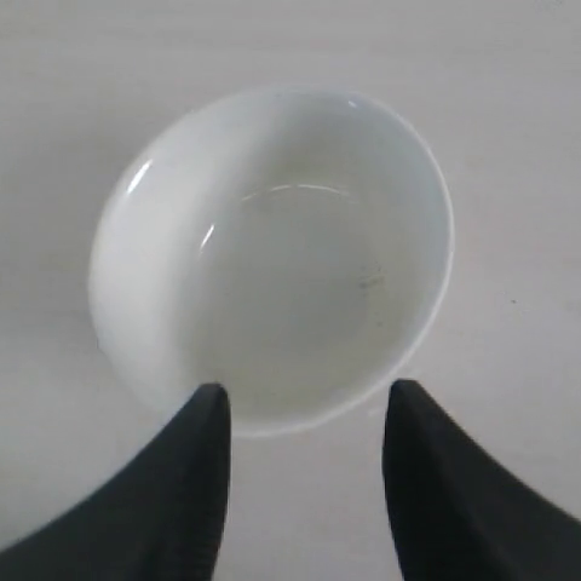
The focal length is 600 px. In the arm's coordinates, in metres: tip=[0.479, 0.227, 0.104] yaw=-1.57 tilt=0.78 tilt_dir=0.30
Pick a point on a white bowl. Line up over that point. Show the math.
White bowl: at (274, 248)
Spot straight below the gripper: (381, 461)
Gap right in the image ≈ -0.045 m
Gap up in the image ≈ 0.089 m
Image right, in the arm's axes = (cos(yaw), sin(yaw)) = (cos(-1.57), sin(-1.57)) = (0.001, -1.000)
Image up, in the arm's axes = (-sin(yaw), cos(yaw)) = (1.000, 0.001)
Move = gap right × image right + gap up × image up = -0.045 × (0.001, -1.000) + 0.089 × (1.000, 0.001) = (0.089, 0.045) m
Target = tip + move = (0.479, 0.227) + (0.089, 0.045) = (0.568, 0.272) m
Length of the move = √(0.089² + 0.045²) = 0.100 m
Lined up to begin with (within 0.02 m)? 0.100 ≥ 0.02, so no
